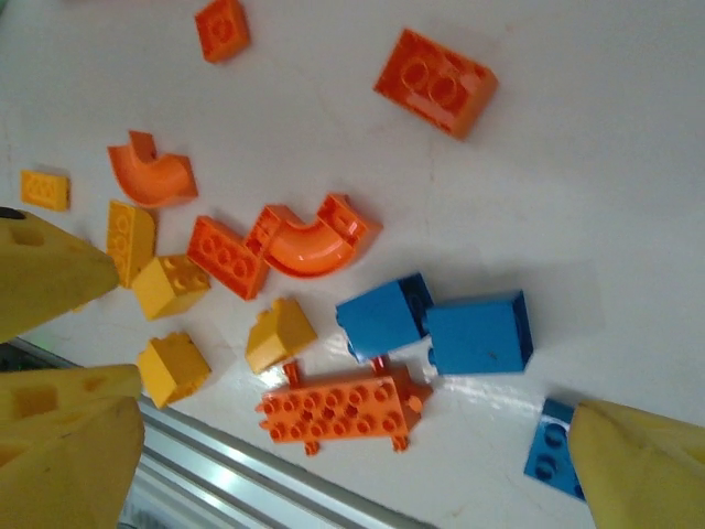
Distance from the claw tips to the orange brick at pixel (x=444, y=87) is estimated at 16.0cm.
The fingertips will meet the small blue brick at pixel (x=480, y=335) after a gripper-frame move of 5.4cm right, 3.9cm down and 8.5cm forward.
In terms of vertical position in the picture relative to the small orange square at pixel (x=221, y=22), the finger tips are further down.
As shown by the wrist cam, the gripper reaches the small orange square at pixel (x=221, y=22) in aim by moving up.
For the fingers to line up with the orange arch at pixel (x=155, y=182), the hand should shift 14.5cm left.
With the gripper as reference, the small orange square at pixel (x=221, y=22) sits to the left.
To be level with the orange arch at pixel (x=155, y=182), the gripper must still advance 23.6cm.
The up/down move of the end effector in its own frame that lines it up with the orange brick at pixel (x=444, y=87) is 5.6cm up.
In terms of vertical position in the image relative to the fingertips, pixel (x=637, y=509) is further down.
